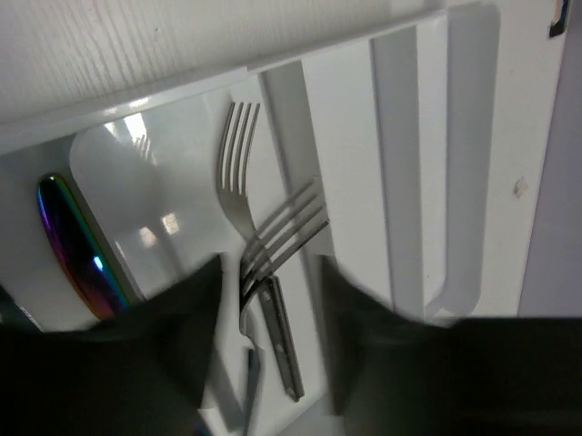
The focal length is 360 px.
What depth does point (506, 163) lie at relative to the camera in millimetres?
370

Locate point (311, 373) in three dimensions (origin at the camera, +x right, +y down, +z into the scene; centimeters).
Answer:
(2.1, 11.8, 27.6)

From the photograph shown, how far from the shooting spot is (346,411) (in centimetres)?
6.9

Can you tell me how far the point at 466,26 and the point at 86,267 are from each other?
0.276m

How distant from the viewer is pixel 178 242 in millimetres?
181

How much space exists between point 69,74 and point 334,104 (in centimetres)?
13.7

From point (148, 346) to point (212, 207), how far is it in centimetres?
12.9

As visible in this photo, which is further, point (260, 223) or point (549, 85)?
point (549, 85)

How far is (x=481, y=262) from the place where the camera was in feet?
1.050

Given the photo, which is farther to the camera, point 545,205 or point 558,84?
point 545,205

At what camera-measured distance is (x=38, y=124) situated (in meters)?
0.107

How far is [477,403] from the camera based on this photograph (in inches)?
1.17

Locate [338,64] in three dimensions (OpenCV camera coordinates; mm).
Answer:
(32, -92, 207)

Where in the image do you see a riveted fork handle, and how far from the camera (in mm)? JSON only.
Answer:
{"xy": [280, 337], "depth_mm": 242}

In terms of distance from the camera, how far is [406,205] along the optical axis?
0.259 meters

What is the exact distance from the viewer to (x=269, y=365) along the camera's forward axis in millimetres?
248

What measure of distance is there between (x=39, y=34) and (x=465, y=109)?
0.880ft

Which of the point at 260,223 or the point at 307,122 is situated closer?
the point at 307,122
